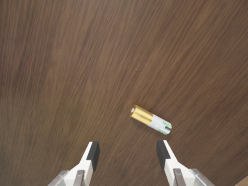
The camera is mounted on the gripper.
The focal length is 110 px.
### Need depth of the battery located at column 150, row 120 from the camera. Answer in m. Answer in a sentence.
Relative to the camera, the battery located at column 150, row 120 sits at a depth of 0.171 m.

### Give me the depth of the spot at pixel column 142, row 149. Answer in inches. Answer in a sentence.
From the lens, the spot at pixel column 142, row 149 is about 8.6 in away.

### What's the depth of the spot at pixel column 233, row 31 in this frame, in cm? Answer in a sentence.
From where the picture was taken, the spot at pixel column 233, row 31 is about 14.6 cm away.

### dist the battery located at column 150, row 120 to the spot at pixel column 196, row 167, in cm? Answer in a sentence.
As the crow flies, the battery located at column 150, row 120 to the spot at pixel column 196, row 167 is 17.7 cm.

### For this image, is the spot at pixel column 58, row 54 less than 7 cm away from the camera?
no

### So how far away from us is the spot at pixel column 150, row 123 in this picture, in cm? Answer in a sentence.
Seen from the camera, the spot at pixel column 150, row 123 lies at a depth of 17.2 cm.

